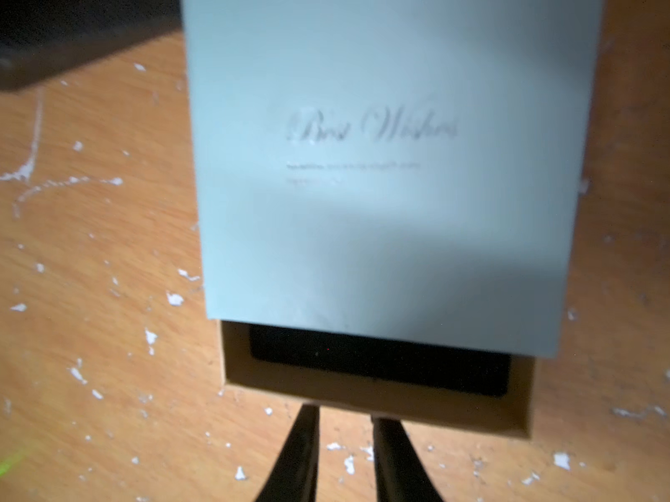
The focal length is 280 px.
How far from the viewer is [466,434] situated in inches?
4.26

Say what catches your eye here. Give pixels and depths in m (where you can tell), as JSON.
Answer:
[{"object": "drawer-style jewelry box", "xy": [379, 243]}, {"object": "table", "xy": [62, 304], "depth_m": 0.148}]

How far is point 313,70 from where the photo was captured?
2.52 inches

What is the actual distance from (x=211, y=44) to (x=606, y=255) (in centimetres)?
12.8

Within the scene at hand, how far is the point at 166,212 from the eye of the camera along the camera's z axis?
0.406 feet

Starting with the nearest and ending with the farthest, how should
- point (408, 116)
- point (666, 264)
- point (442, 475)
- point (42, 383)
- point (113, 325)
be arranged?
point (408, 116), point (666, 264), point (442, 475), point (113, 325), point (42, 383)

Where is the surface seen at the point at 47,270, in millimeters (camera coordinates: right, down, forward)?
(-150, 10, 147)

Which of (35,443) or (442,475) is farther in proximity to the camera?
(35,443)

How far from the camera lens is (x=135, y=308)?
0.137m

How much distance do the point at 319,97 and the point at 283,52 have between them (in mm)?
13

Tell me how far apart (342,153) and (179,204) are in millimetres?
88

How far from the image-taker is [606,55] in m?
0.081

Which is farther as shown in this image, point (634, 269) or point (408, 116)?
point (634, 269)

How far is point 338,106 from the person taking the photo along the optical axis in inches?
2.52

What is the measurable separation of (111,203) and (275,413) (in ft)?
0.386

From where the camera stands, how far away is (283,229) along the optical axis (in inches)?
2.86

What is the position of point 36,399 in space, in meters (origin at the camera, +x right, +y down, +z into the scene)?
(-0.176, 0.082, 0.166)

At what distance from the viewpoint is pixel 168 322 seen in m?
0.134
